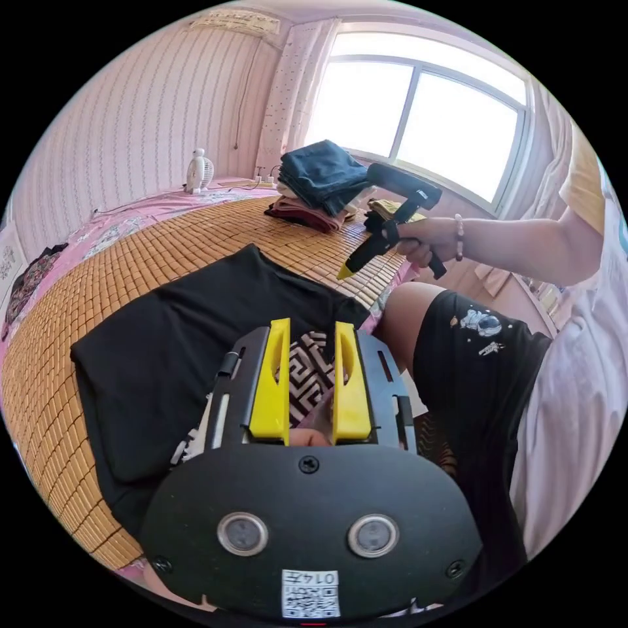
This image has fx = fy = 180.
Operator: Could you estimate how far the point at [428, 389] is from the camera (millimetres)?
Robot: 258 millimetres or so.
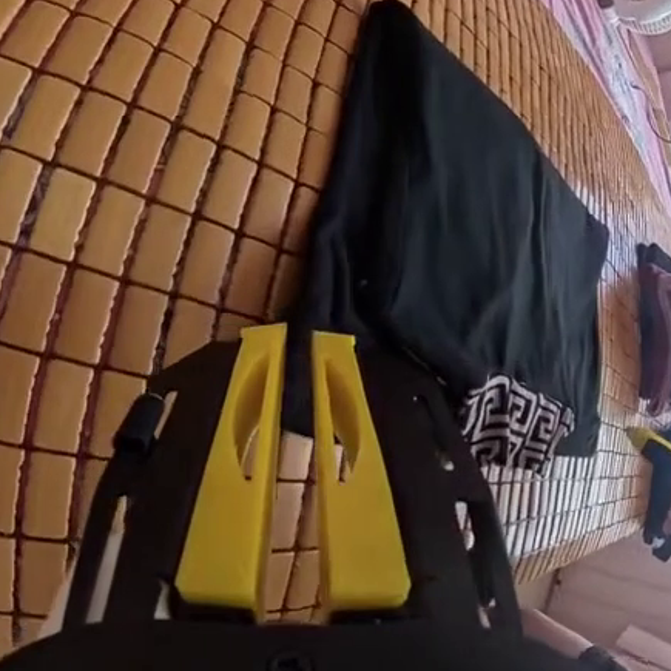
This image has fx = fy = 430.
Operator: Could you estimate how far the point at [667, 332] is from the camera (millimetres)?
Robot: 634 millimetres or so.
